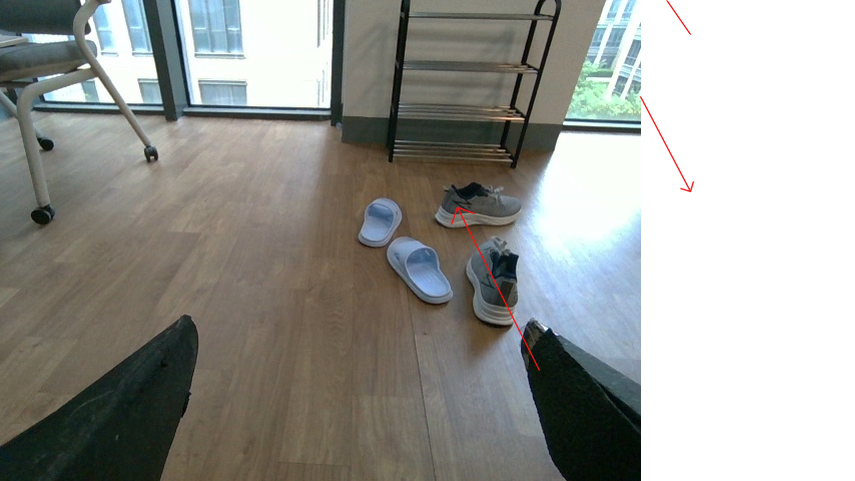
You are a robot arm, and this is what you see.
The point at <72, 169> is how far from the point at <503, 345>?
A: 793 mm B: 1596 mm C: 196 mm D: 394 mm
B
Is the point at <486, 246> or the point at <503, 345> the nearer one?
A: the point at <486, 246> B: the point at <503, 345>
B
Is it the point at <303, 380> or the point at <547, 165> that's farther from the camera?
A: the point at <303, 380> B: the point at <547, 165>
B
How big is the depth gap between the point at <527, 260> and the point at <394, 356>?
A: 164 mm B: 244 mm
B
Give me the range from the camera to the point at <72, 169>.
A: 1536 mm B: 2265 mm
A
